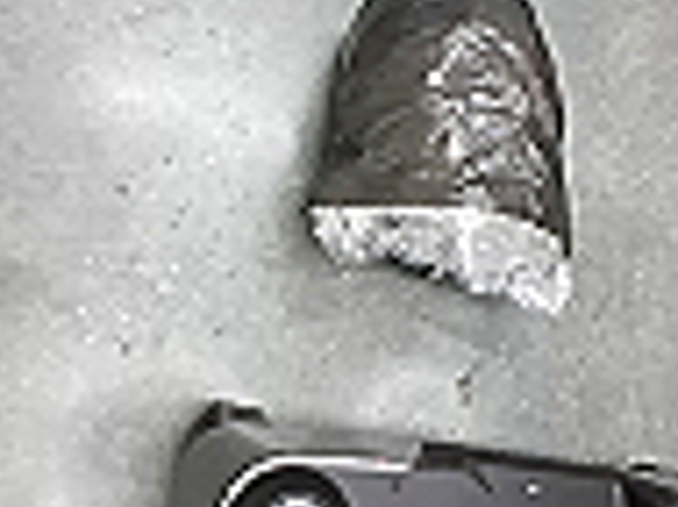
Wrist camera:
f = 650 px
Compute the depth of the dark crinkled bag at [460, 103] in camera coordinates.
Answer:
67.4 cm
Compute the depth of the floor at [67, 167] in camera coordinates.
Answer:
76.4 cm
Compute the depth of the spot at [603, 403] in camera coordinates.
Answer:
93.7 cm
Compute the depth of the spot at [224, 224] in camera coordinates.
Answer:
80.3 cm
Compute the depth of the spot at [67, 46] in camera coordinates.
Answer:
78.7 cm
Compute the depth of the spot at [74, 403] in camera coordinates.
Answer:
72.7 cm
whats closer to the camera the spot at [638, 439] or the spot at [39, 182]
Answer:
the spot at [39, 182]
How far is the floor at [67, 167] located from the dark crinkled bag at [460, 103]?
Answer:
44.1 cm
